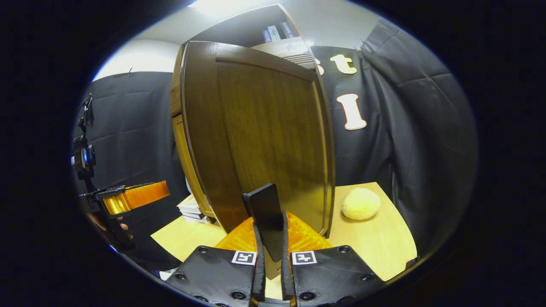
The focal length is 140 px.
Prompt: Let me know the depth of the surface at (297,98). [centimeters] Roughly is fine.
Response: 22cm

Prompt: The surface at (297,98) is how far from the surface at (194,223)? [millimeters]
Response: 812mm

